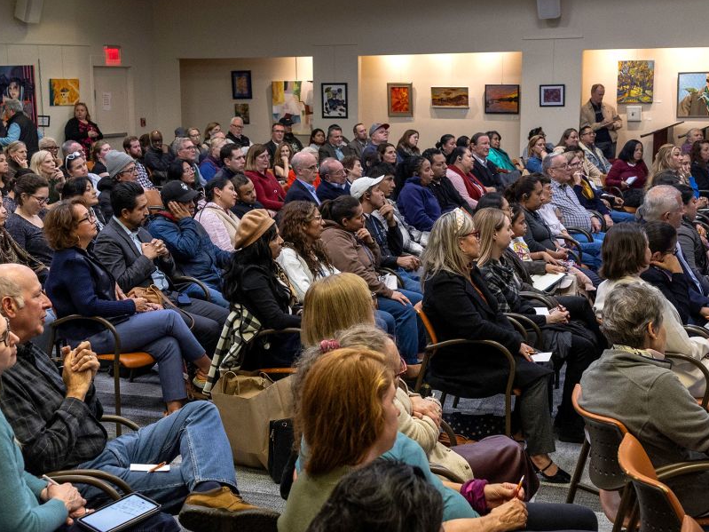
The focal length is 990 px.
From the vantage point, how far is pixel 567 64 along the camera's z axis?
15249mm

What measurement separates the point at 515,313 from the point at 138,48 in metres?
13.0

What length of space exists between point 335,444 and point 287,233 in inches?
125

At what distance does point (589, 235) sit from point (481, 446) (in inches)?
220

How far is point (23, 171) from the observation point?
8432mm

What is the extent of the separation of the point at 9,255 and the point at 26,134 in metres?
7.76

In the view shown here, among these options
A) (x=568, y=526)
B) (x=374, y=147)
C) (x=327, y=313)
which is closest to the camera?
(x=568, y=526)

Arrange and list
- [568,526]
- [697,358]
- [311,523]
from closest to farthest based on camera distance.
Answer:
[311,523] < [568,526] < [697,358]

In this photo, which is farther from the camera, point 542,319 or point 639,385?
point 542,319

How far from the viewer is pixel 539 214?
320 inches

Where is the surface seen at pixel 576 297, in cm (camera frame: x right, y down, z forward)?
(128, 18, 575)

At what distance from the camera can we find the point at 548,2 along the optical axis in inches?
586

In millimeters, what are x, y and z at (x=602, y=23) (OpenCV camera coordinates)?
(3703, -3624, 14903)

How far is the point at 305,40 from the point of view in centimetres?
1657

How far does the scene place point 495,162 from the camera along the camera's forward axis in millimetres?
13521

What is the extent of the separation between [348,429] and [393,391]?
0.55 ft

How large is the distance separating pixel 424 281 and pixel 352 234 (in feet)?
4.09

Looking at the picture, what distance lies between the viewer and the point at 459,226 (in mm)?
4954

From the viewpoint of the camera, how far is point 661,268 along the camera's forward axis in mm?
5441

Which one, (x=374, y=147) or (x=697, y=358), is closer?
(x=697, y=358)

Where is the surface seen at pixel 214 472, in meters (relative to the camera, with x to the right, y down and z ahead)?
(-0.47, 0.70, 3.34)

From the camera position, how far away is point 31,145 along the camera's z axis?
531 inches

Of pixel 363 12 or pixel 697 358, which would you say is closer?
pixel 697 358
